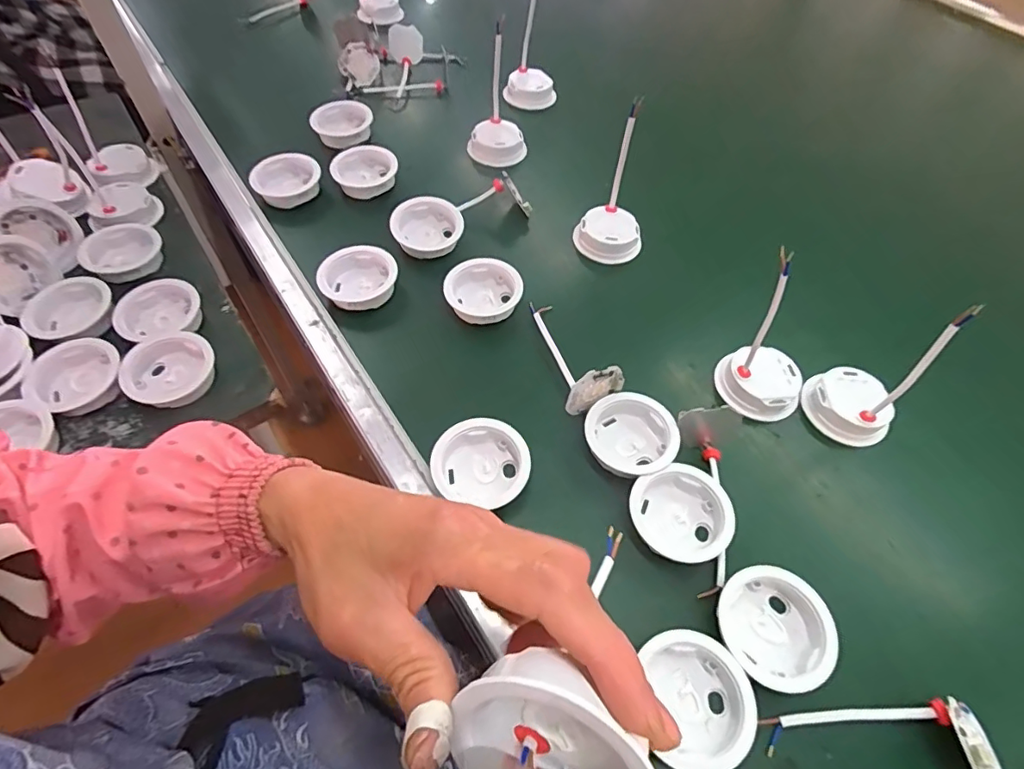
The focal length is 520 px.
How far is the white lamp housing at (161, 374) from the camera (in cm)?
45.5
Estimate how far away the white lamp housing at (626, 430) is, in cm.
41.7
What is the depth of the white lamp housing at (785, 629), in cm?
34.1
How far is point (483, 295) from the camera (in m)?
0.484
